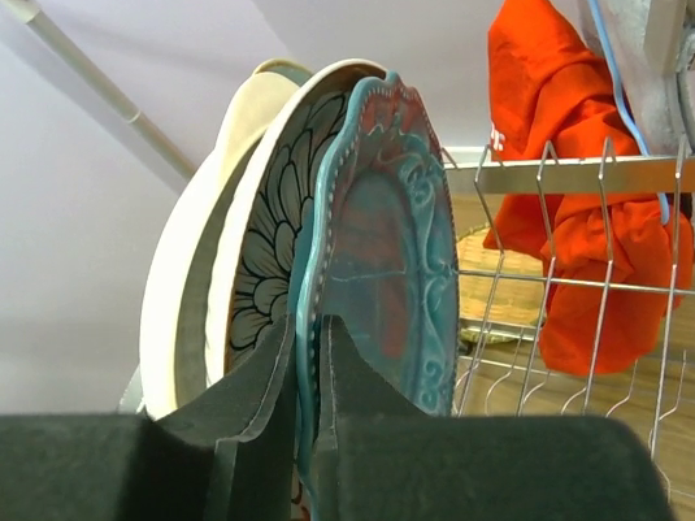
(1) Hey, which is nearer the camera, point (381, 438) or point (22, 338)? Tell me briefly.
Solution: Of point (381, 438) and point (22, 338), the one in front from the camera's view is point (381, 438).
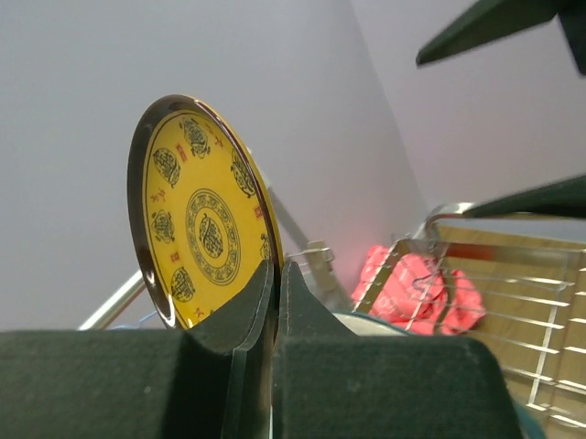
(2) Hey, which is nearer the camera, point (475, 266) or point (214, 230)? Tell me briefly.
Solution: Of point (475, 266) and point (214, 230), the one in front from the camera's view is point (214, 230).
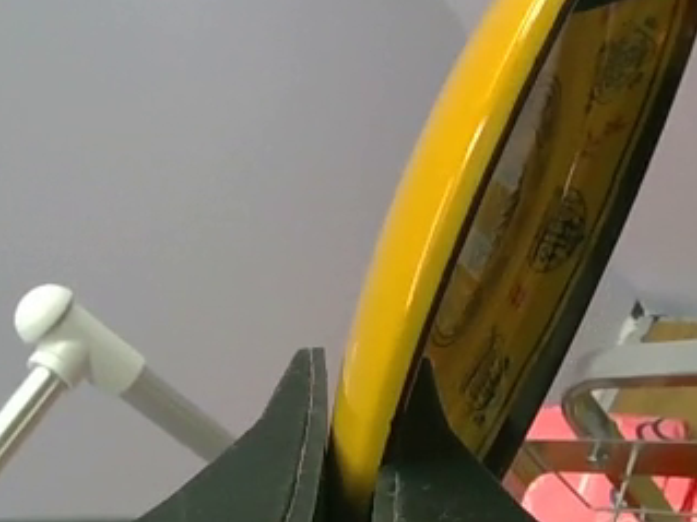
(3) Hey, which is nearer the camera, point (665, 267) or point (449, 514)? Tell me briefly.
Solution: Of point (665, 267) and point (449, 514), the one in front from the camera's view is point (449, 514).
